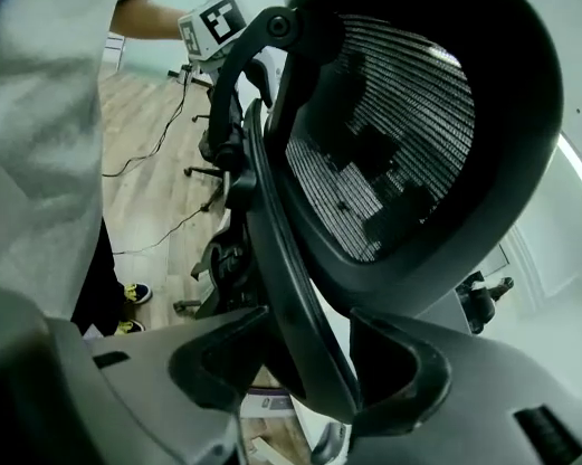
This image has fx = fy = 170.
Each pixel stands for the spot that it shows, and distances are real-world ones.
Operator: Estimate the distance that separates the spot at pixel (168, 218) and the spot at pixel (152, 189).
Robot: approximately 27.9 cm
Operator: Between the spot at pixel (168, 218) and the spot at pixel (202, 172), what's closest to the camera?
Robot: the spot at pixel (168, 218)
Operator: If I'm looking through this camera, how far away is the spot at pixel (160, 252)?
Robot: approximately 90.3 cm
Operator: How far into the scene is the spot at pixel (153, 257), counting from the camera?
Robot: approximately 86.3 cm
Operator: Estimate how far the spot at pixel (202, 172) lies from the spot at pixel (160, 252) in the physical scene.
Robot: approximately 71.6 cm
Operator: Is the camera closer to the spot at pixel (152, 189) than to the spot at pixel (175, 106)? Reply YES or NO.
Robot: YES
